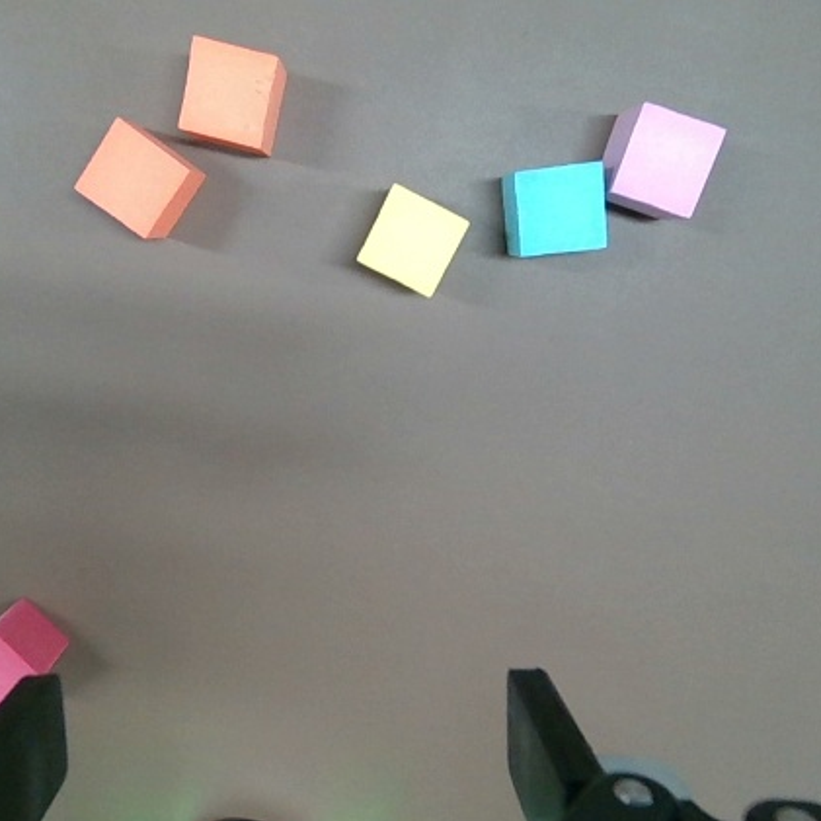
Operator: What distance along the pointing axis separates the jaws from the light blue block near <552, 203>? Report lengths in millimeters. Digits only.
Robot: 376
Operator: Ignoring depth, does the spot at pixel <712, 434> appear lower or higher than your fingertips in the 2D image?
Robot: higher
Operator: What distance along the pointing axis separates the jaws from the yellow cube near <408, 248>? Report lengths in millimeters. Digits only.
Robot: 383
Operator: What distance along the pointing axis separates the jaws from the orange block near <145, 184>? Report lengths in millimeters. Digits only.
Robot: 392
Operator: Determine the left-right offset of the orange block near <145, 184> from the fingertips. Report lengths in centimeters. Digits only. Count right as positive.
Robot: -12.2
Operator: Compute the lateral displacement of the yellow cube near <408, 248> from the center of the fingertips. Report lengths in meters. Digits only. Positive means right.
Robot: 0.064
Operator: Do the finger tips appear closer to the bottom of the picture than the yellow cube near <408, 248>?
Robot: yes
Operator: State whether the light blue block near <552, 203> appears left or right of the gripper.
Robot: right
